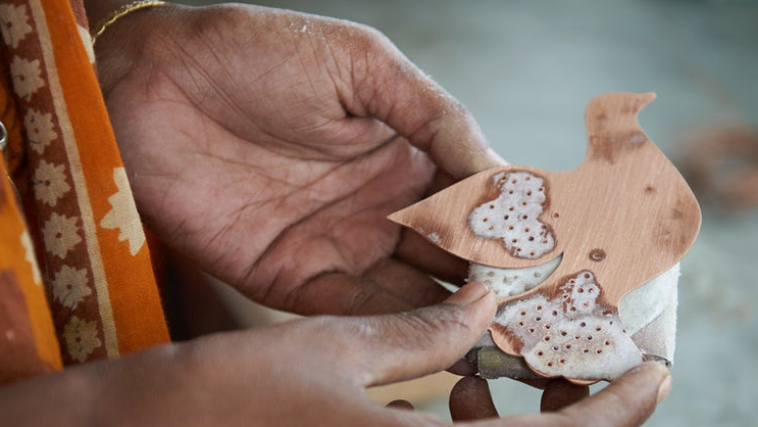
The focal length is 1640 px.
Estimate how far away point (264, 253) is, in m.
0.59
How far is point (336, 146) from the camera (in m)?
0.59
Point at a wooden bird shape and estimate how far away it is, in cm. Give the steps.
Pixel: (569, 242)
Edges: (493, 325), (657, 151)
Size in pixels = sqrt((657 - 493)^2 + (325 - 151)^2) = 239 px
Physical size: about 8.0 cm
Distance from the camera = focal length * physical size / size in pixels = 1640 * 8.0 / 239 = 54.9 cm
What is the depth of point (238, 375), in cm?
43.7
